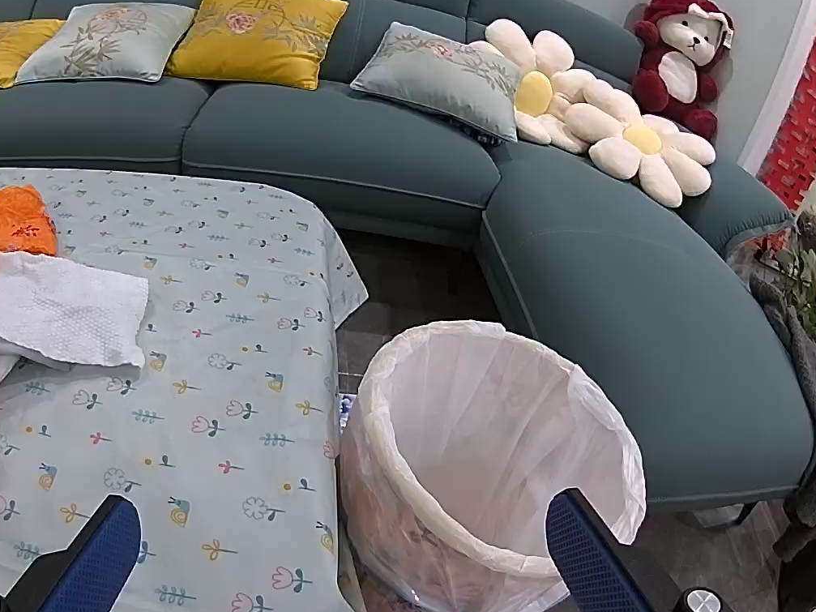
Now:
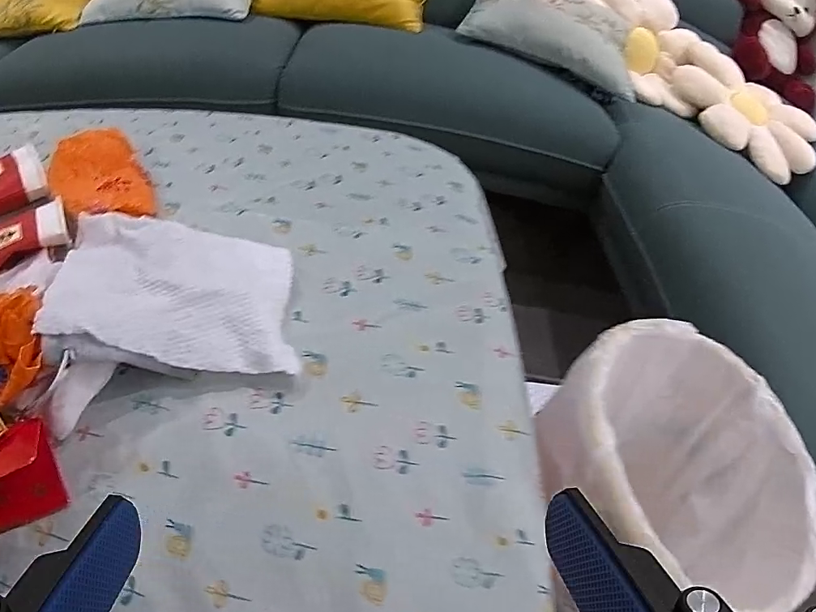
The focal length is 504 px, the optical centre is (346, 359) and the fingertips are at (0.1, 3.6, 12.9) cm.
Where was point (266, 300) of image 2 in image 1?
[124, 314]
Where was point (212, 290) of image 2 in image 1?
[85, 307]
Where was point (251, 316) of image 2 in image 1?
[112, 325]
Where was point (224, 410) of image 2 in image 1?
[88, 391]
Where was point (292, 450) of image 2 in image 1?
[132, 418]
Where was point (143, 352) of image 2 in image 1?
[33, 348]
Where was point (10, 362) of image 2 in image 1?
out of view
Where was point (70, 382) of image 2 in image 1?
out of view
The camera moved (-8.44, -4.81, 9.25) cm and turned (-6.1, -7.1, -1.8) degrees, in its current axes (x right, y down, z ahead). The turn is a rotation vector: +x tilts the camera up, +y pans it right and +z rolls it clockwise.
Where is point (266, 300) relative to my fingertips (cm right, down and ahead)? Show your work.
In image 1: (124, 314)
Lens distortion: too large to triangulate
Depth by eye ≈ 31.8 cm
Right of the camera = (x - centre x) · depth / focal length = (266 - 346) · 31.8 / 504 = -5.0 cm
Down from the camera = (y - centre y) · depth / focal length = (300 - 359) · 31.8 / 504 = -3.7 cm
From the fingertips = (right, down, depth) - fingertips = (-5.0, -3.7, 31.8) - (0.1, 3.6, 12.9) = (-5.1, -7.3, 18.9) cm
If I closed now, would that point be between the fingertips? no
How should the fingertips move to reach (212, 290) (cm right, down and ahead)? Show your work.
In image 1: (85, 307)
Lens distortion: too large to triangulate
Depth by eye ≈ 30.2 cm
Right of the camera ≈ -8.3 cm
Down from the camera ≈ -4.3 cm
From the fingertips = (right, down, depth) - fingertips = (-8.3, -4.3, 30.2) - (0.1, 3.6, 12.9) = (-8.4, -7.9, 17.3) cm
If I closed now, would that point be between the fingertips? no
